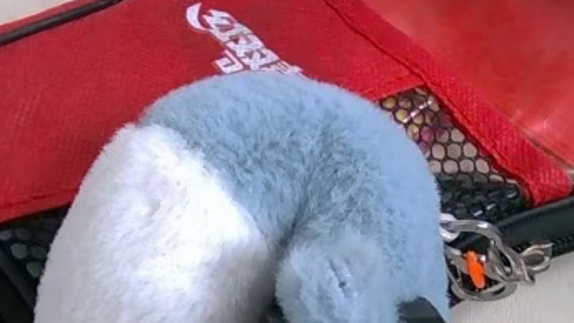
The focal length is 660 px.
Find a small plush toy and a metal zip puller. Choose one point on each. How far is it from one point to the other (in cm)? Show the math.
Small plush toy: pixel (257, 188), depth ≈ 9.7 cm
Metal zip puller: pixel (491, 272), depth ≈ 15.2 cm
Gap in the image plane ≈ 5.5 cm
Depth gap = 15.2 - 9.7 = 5.5 cm
Total distance = sqrt(gap in the image plane^2 + depth gap^2) = sqrt(5.5^2 + 5.5^2) = 7.8 cm
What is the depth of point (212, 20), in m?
0.166
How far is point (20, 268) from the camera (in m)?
0.134
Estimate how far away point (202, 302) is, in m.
0.089
